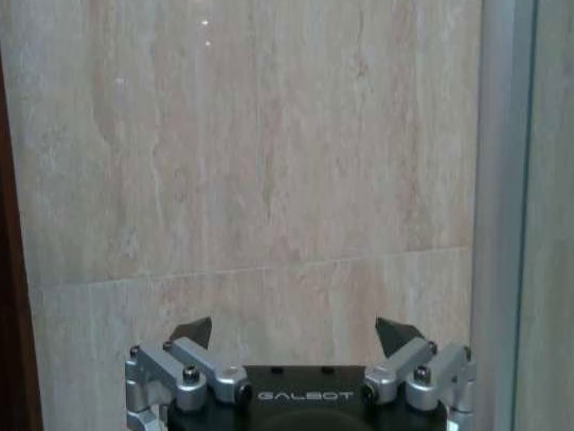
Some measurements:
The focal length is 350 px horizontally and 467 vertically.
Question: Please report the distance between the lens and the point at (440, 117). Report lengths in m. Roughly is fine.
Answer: Its depth is about 0.41 m.

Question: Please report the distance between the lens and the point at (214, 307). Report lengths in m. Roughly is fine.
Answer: Its depth is about 0.39 m.

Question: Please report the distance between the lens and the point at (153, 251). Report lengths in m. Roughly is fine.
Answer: Its depth is about 0.37 m.

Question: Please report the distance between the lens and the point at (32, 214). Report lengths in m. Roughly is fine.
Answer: Its depth is about 0.34 m.

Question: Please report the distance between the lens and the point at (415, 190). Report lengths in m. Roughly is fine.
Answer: Its depth is about 0.42 m.

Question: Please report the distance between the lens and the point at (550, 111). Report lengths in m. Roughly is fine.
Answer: Its depth is about 0.44 m.

